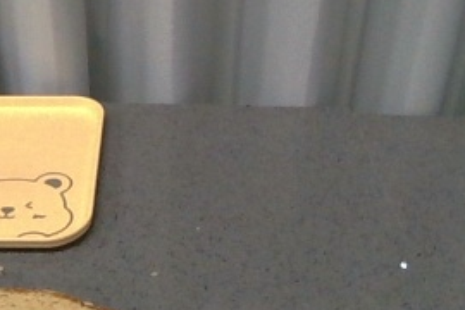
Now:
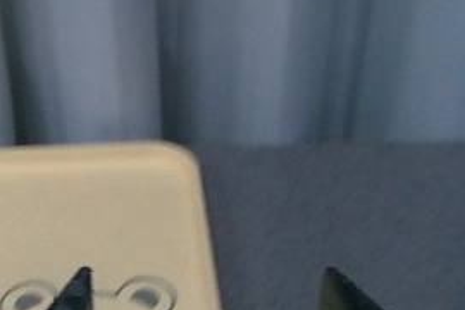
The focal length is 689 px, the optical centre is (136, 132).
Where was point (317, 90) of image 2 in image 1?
[196, 65]
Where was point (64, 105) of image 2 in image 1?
[20, 68]
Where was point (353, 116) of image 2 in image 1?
[226, 87]
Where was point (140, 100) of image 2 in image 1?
[71, 66]
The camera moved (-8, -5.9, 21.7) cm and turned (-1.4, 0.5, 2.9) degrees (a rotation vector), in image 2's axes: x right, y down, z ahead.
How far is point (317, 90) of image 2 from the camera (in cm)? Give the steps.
Same point in image 1: (196, 65)
Lens distortion: small
Without the rotation = (196, 65) rotated by (1.4, -0.5, -2.9) degrees = (186, 45)
Parallax in x = 186 - 317 = -131 px
Pixels from centre = 186 - 136 = 50 px
Depth = (focal length * move right - pixels from centre * move ahead) / parallax = (689 * (-8) - 50 * 21.7) / (-131) = (-5512 - 1085) / (-131) = -6597 / (-131) = 50.4 cm
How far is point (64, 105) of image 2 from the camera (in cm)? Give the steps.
Same point in image 1: (20, 68)
Lens distortion: small
Without the rotation = (20, 68) rotated by (1.4, -0.5, -2.9) degrees = (10, 57)
Parallax in x = 10 - 64 = -54 px
Pixels from centre = 10 - 136 = -126 px
Depth = (focal length * move right - pixels from centre * move ahead) / parallax = (689 * (-8) - (-126) * 21.7) / (-54) = (-5512 - (-2734.2)) / (-54) = -2777.8 / (-54) = 51.4 cm
